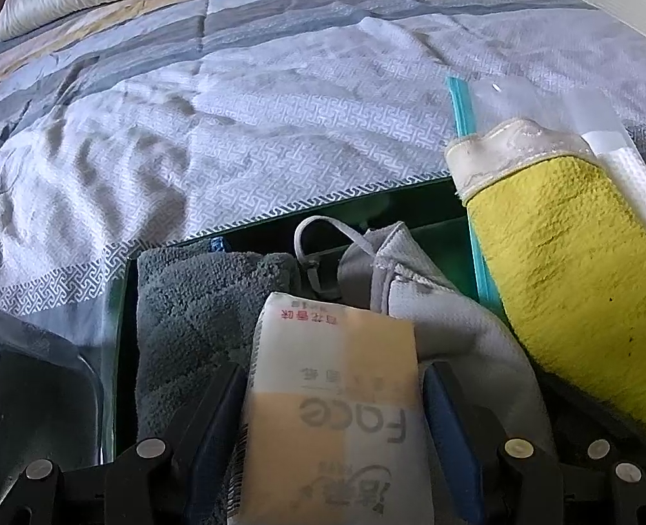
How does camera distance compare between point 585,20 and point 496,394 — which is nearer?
point 496,394

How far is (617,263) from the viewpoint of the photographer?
0.120 metres

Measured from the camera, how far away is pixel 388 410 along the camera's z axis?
0.109 meters

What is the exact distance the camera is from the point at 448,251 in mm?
200

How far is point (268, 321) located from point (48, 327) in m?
0.192

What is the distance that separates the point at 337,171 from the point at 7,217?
309 millimetres

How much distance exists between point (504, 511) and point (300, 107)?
1.004ft

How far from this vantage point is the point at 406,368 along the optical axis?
12.1cm

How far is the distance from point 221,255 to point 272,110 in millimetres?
188

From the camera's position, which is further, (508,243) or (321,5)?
(321,5)

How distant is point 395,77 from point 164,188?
212mm

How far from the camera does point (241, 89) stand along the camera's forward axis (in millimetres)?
346

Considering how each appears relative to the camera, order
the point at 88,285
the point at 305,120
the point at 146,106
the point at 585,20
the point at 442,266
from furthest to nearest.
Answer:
the point at 585,20 > the point at 146,106 > the point at 305,120 > the point at 88,285 > the point at 442,266

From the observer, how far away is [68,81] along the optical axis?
1.659 feet

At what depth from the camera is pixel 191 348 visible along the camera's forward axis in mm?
143

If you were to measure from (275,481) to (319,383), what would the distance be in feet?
0.101

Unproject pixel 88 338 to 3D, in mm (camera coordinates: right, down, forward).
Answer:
(-139, 44, 204)

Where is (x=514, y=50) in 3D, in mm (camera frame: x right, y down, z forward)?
(205, -231, 351)

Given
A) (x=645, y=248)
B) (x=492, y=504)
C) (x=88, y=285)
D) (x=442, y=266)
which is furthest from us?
(x=88, y=285)

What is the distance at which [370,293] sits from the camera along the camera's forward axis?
0.606ft

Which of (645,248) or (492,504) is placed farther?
(645,248)

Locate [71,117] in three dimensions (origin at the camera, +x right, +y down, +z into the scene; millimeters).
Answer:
(-309, -179, 396)

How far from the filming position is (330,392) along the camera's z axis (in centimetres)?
10.8
